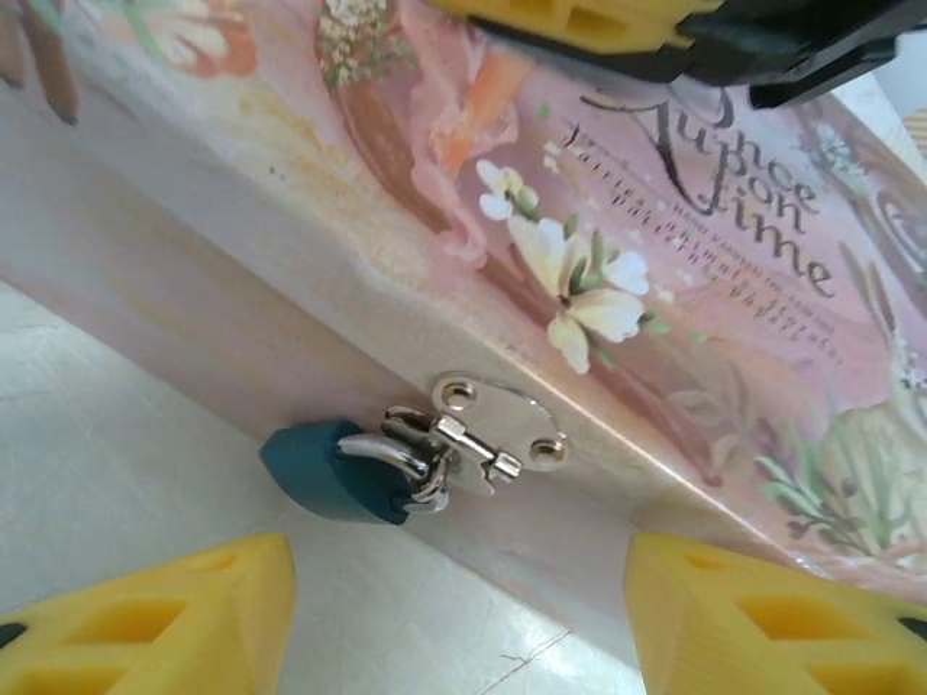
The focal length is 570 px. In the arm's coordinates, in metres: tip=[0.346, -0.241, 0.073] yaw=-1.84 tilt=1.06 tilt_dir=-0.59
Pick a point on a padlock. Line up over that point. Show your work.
Padlock: at (326, 471)
Going straight down, the gripper lands at: (345, 598)
Offset right in the image ≈ -0.019 m
Offset up in the image ≈ 0.017 m
Image right, in the arm's axes = (cos(yaw), sin(yaw)) = (cos(-1.84), sin(-1.84)) = (-0.266, -0.964)
Image up, in the arm's axes = (-sin(yaw), cos(yaw)) = (0.964, -0.266)
Move = offset right × image right + offset up × image up = -0.019 × (-0.266, -0.964) + 0.017 × (0.964, -0.266) = (0.021, 0.014) m
Target = tip + move = (0.346, -0.241) + (0.021, 0.014) = (0.367, -0.227) m
Length of the move = √(0.021² + 0.014²) = 0.025 m
Lined up before the move (within 0.02 m)? 0.025 ≥ 0.02, so no
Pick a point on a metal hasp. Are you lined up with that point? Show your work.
Metal hasp: at (500, 427)
Going straight down, the gripper lands at: (345, 598)
Offset right in the image ≈ -0.004 m
Offset up in the image ≈ 0.017 m
Image right, in the arm's axes = (cos(yaw), sin(yaw)) = (cos(-1.84), sin(-1.84)) = (-0.266, -0.964)
Image up, in the arm's axes = (-sin(yaw), cos(yaw)) = (0.964, -0.266)
Move = offset right × image right + offset up × image up = -0.004 × (-0.266, -0.964) + 0.017 × (0.964, -0.266) = (0.017, -0.001) m
Target = tip + move = (0.346, -0.241) + (0.017, -0.001) = (0.363, -0.242) m
Length of the move = √(0.017² + (-0.001)²) = 0.017 m
Lined up (within 0.02 m)? 0.017 < 0.02, so yes
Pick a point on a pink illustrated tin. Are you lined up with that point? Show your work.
Pink illustrated tin: at (695, 290)
Going straight down, the gripper lands at: (345, 598)
Offset right in the image ≈ 0.030 m
Offset up in the image ≈ 0.045 m
Image right, in the arm's axes = (cos(yaw), sin(yaw)) = (cos(-1.84), sin(-1.84)) = (-0.266, -0.964)
Image up, in the arm's axes = (-sin(yaw), cos(yaw)) = (0.964, -0.266)
Move = offset right × image right + offset up × image up = 0.030 × (-0.266, -0.964) + 0.045 × (0.964, -0.266) = (0.035, -0.041) m
Target = tip + move = (0.346, -0.241) + (0.035, -0.041) = (0.381, -0.282) m
Length of the move = √(0.035² + (-0.041)²) = 0.054 m
Lined up (within 0.02 m)? 0.054 ≥ 0.02, so no
